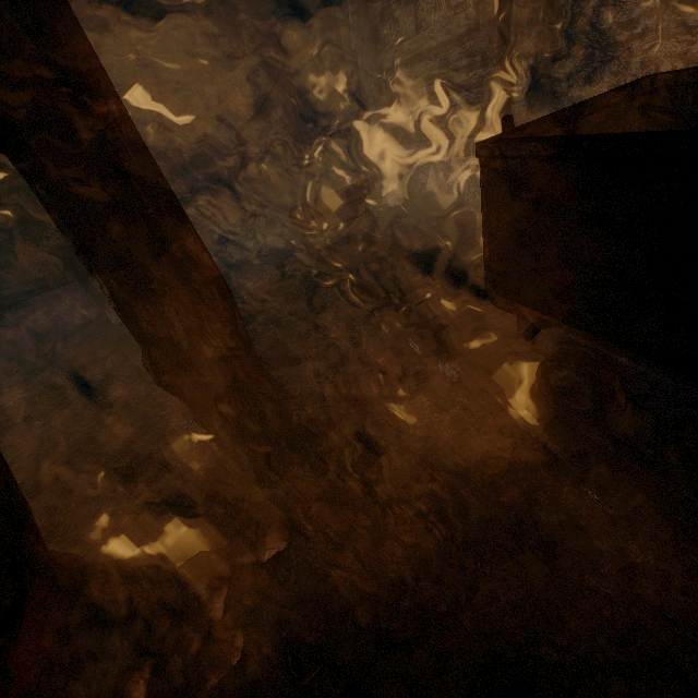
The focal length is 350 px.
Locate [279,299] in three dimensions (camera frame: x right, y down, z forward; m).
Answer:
(-0.89, -0.64, 4.48)

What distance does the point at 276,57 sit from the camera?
5527 millimetres

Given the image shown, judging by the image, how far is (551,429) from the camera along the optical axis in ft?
6.46

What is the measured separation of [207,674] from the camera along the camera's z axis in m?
1.52

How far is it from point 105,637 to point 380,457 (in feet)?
4.94

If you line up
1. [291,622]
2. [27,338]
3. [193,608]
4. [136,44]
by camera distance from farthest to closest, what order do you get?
[27,338]
[136,44]
[193,608]
[291,622]

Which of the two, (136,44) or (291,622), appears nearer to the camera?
(291,622)

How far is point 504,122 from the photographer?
149 centimetres

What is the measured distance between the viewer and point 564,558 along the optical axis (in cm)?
144

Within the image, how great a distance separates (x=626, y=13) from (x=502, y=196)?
375 centimetres

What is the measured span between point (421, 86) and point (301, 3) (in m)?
2.41

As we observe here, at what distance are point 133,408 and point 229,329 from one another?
2024 millimetres

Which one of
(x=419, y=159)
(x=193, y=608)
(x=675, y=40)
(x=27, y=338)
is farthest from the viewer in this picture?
(x=419, y=159)

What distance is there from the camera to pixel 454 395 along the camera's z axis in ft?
8.01

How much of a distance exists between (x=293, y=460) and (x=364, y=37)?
673 cm

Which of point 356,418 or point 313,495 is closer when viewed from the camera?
point 313,495

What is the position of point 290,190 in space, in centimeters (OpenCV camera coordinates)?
(-105, -286, 629)

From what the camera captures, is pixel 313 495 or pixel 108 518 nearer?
pixel 313 495

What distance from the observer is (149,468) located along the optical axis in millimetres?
2762

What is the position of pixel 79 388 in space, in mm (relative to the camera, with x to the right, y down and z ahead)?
(-3212, 474, 4152)

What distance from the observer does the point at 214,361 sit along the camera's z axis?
205 cm

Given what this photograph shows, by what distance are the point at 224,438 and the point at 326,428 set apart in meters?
0.74

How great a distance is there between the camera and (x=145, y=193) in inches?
65.0
